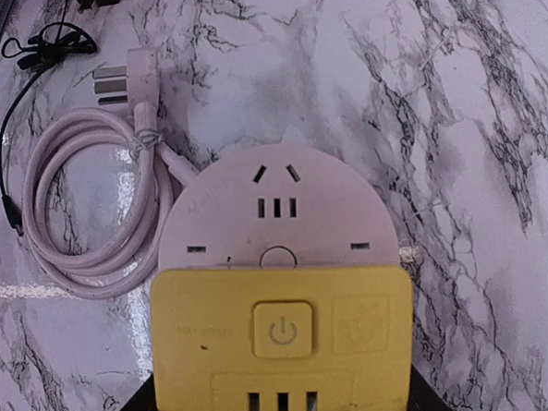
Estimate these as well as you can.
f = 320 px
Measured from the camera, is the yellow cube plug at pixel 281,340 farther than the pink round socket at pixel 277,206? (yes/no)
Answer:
no
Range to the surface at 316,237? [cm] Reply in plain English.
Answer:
The distance between the lens and the surface at 316,237 is 12.6 cm.
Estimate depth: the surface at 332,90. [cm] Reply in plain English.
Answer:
The depth of the surface at 332,90 is 16.8 cm.
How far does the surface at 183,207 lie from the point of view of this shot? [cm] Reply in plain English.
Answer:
Looking through the camera, the surface at 183,207 is about 12.9 cm away.
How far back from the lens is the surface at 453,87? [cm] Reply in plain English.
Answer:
The surface at 453,87 is at a depth of 16.7 cm.
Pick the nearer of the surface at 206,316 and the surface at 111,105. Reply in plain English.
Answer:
Weighing the surface at 206,316 against the surface at 111,105 for camera distance, the nearer is the surface at 206,316.
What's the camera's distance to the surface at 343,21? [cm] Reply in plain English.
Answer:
The estimated depth of the surface at 343,21 from the camera is 17.6 cm.
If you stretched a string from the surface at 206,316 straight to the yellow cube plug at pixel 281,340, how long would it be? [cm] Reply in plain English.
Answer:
The real-world distance between the surface at 206,316 and the yellow cube plug at pixel 281,340 is approximately 1.6 cm.
